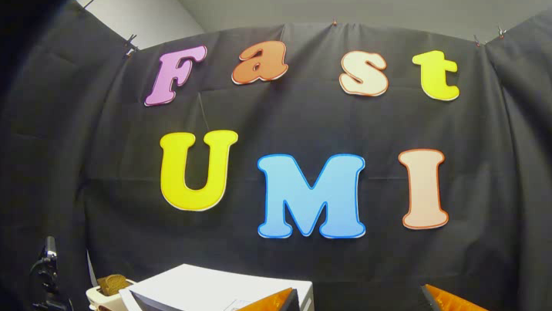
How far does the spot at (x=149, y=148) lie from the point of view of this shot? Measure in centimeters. 89.0 cm, roughly.
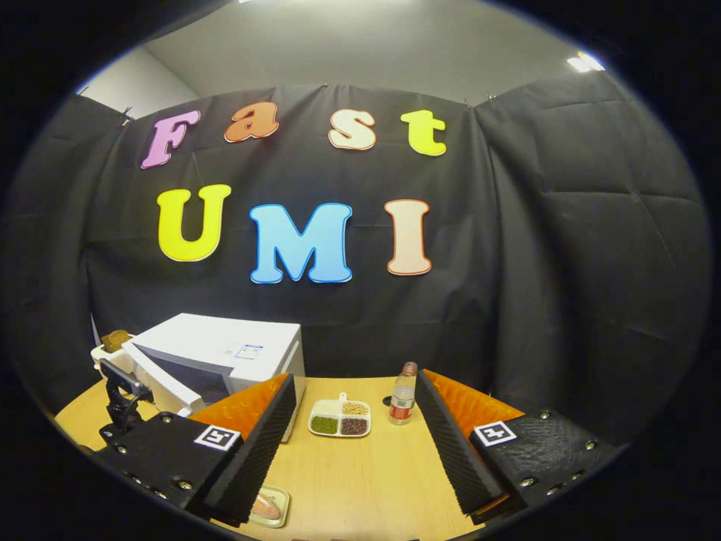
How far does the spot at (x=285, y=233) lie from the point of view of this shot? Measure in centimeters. 73.6 cm, roughly.
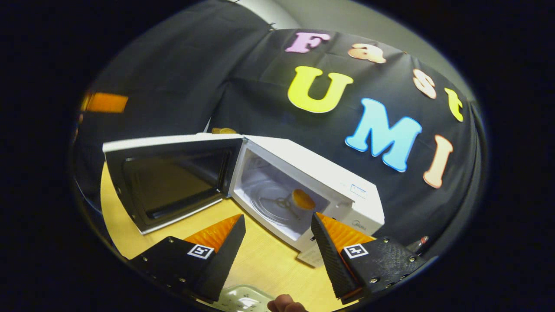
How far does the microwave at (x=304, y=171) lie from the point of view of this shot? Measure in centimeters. 27.9 cm, roughly.
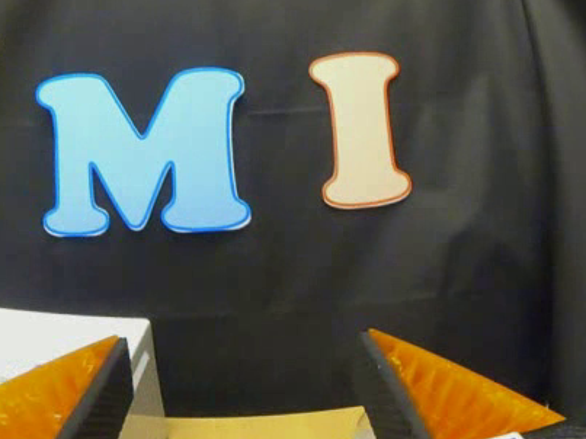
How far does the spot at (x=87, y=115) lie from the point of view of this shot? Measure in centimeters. 65.7 cm, roughly.
